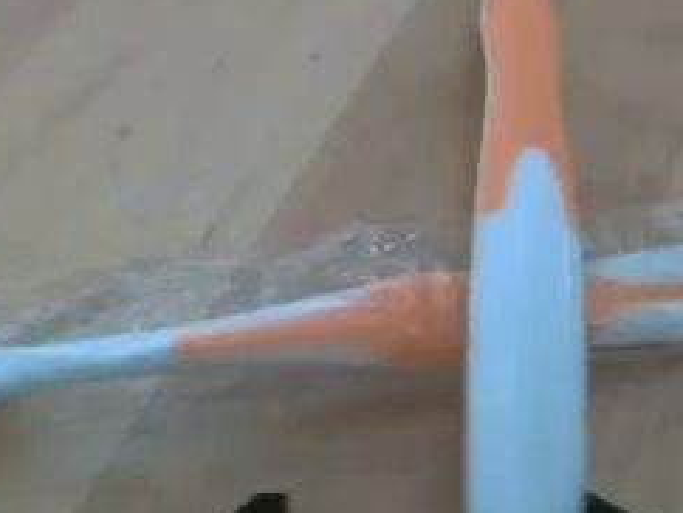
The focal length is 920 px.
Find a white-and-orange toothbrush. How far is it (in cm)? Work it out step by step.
Pixel: (529, 325)
Edge pixels: (469, 301), (582, 301)
Apparent span = 582 - 469 = 113 px
Physical span ≈ 1.3 cm
Depth = focal length · physical span / apparent span = 920 · 1.3 / 113 = 10.6 cm
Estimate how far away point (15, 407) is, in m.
0.117
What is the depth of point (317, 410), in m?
0.119
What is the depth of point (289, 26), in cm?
14.3
